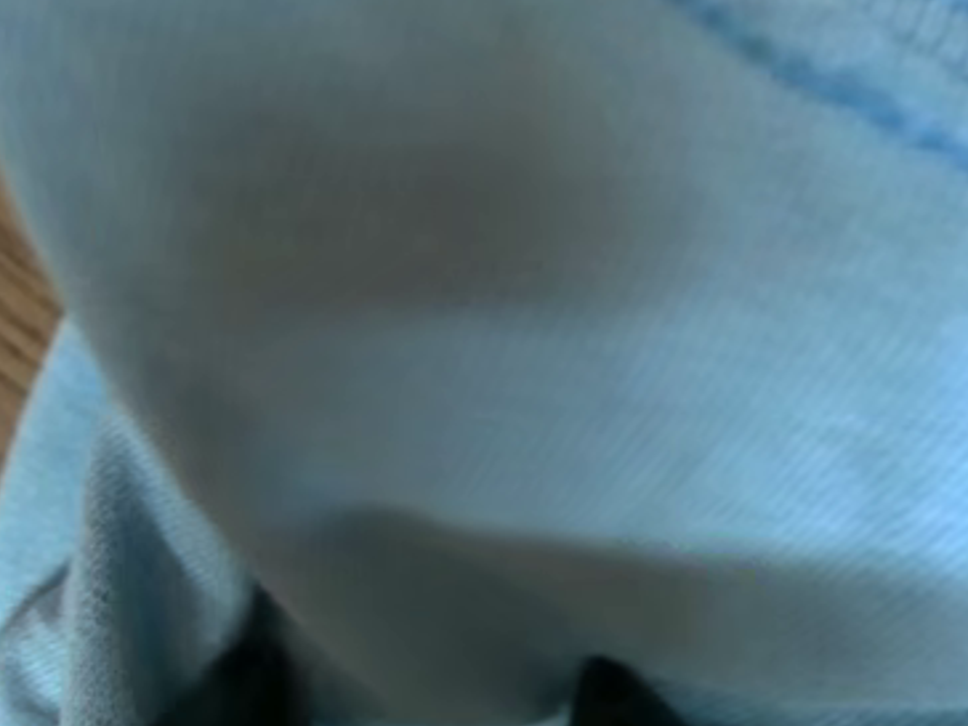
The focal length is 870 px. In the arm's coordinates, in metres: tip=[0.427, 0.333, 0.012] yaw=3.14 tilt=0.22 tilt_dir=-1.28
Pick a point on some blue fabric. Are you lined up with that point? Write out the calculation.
Blue fabric: pixel (663, 251)
Spot straight below the gripper: (428, 664)
Gap right in the image ≈ 0.025 m
Gap up in the image ≈ 0.047 m
Image right, in the arm's axes = (cos(yaw), sin(yaw)) = (cos(3.14), sin(3.14)) = (-1.000, 0.002)
Image up, in the arm's axes = (-sin(yaw), cos(yaw)) = (-0.002, -1.000)
Move = gap right × image right + gap up × image up = 0.025 × (-1.000, 0.002) + 0.047 × (-0.002, -1.000) = (-0.025, -0.047) m
Goal = tip + move = (0.427, 0.333) + (-0.025, -0.047) = (0.402, 0.286) m
Distance to move = √((-0.025)² + (-0.047)²) = 0.053 m
Lined up (within 0.02 m)? 0.053 ≥ 0.02, so no
